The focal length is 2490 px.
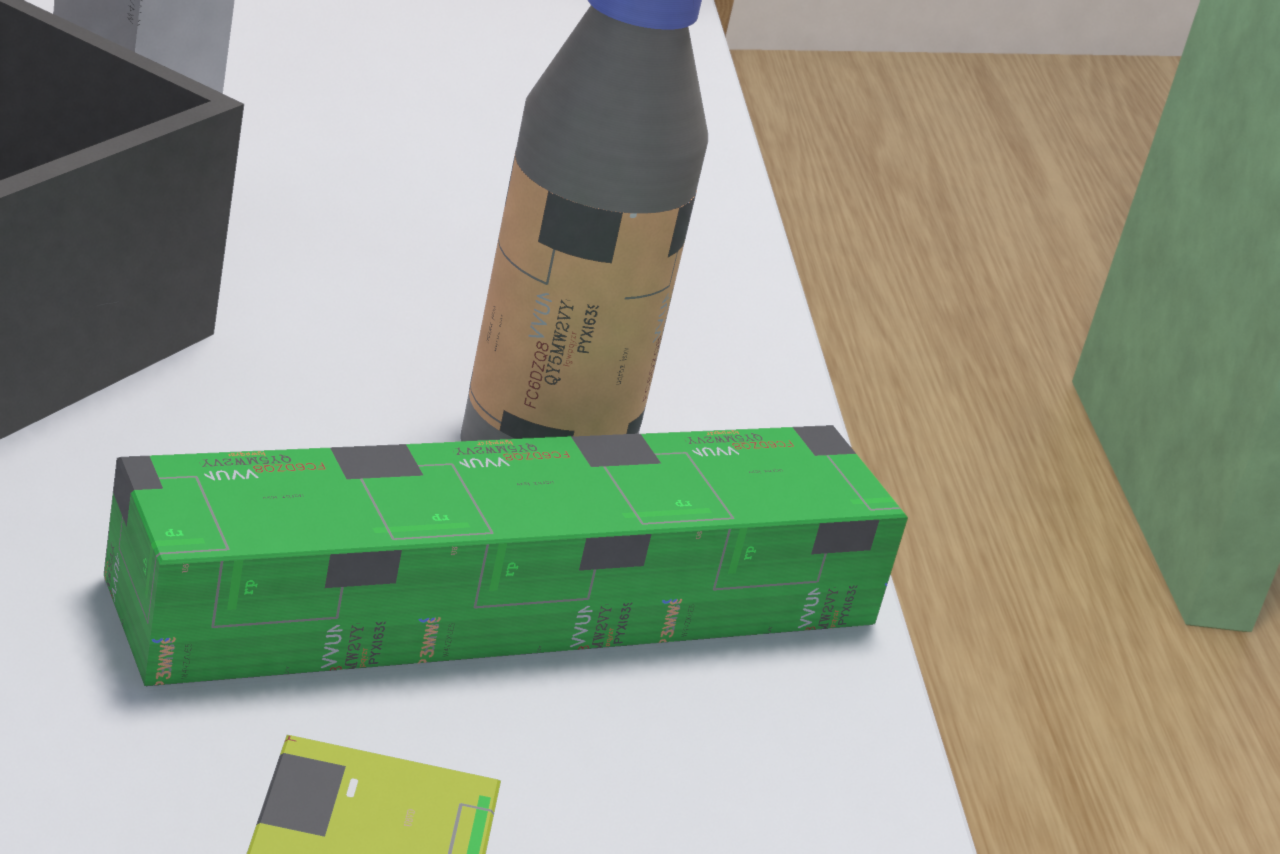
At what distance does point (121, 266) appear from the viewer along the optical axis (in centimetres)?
67.8

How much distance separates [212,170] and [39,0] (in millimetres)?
253

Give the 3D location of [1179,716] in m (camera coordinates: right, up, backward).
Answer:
(0.508, -0.272, -2.340)

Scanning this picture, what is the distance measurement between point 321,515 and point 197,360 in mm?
137

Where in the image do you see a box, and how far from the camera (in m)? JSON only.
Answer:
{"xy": [490, 548], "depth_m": 0.605}

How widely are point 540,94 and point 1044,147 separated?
2900mm

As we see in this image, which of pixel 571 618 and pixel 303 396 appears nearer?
pixel 571 618

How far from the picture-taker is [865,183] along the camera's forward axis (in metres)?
3.246

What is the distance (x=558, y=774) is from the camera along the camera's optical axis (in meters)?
0.591

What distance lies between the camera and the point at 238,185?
0.819 metres

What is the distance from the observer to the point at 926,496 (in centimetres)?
259.2

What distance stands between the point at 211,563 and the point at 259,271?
0.213 m

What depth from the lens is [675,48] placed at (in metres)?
0.643

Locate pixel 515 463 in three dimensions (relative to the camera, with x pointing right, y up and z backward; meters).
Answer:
(-0.032, -0.009, -0.636)

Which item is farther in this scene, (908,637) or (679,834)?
(908,637)

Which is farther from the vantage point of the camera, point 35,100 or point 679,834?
point 35,100

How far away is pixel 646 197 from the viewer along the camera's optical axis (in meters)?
0.651

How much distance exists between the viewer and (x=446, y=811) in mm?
509
